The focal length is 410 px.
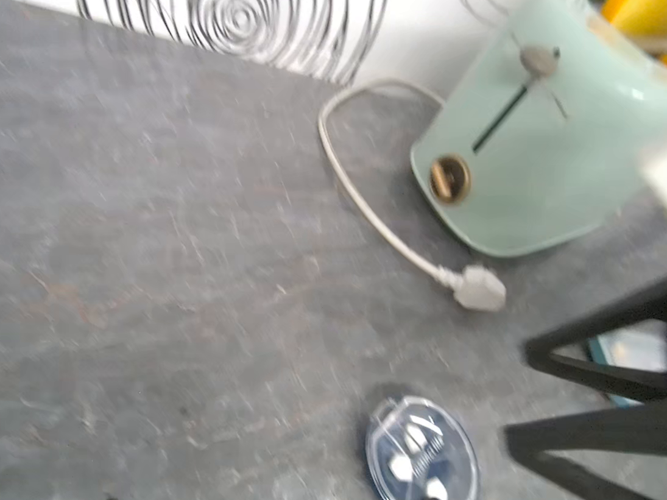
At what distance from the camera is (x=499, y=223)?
361 mm

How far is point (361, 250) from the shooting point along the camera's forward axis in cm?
34.9

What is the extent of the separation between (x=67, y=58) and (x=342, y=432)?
365mm

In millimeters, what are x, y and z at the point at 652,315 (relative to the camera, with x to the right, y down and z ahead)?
(145, 30, 215)

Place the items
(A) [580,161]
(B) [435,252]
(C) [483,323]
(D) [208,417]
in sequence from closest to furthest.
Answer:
(D) [208,417]
(A) [580,161]
(C) [483,323]
(B) [435,252]

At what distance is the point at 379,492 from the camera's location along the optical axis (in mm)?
237

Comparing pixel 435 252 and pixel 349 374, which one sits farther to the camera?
pixel 435 252

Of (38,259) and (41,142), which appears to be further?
(41,142)

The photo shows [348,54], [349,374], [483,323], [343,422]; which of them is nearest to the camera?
[343,422]

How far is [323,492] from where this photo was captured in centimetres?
23.3

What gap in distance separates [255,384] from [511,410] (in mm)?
196

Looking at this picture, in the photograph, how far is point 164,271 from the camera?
0.875ft

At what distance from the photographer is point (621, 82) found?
28.6 cm

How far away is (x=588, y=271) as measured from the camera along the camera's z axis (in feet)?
1.490

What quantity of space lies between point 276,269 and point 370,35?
311mm

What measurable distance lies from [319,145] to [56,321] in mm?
269

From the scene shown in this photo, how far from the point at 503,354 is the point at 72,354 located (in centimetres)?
31.6

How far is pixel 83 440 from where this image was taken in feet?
0.642

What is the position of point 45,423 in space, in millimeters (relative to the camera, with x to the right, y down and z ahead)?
(-154, 87, 192)

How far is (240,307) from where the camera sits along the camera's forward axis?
0.906ft

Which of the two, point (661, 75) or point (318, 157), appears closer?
point (661, 75)

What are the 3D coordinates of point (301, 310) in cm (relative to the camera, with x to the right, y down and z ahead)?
(-2.5, 4.2, 29.5)

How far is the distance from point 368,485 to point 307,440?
0.045 metres
